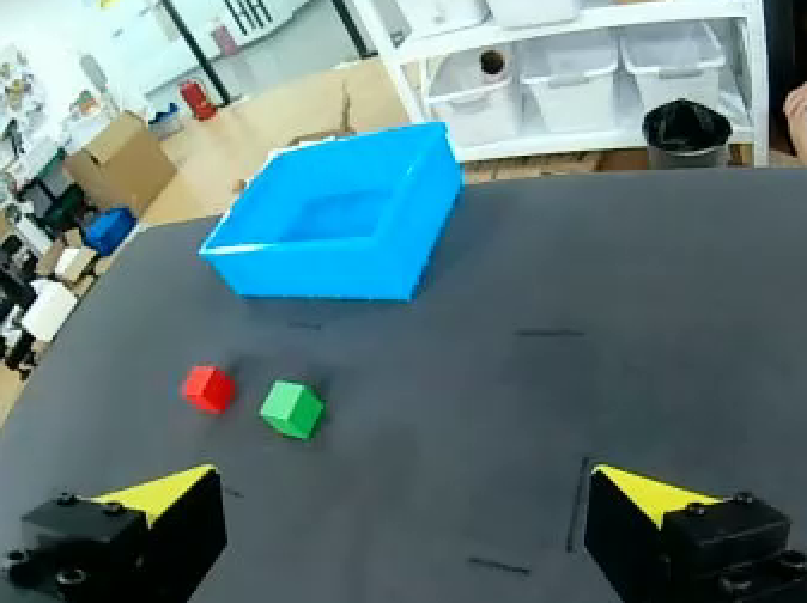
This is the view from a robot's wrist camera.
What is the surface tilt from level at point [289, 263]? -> 85 degrees
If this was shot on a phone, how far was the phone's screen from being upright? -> 41 degrees
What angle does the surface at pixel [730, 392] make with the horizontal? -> 0 degrees
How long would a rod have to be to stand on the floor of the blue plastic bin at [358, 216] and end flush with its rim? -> 7.1 cm
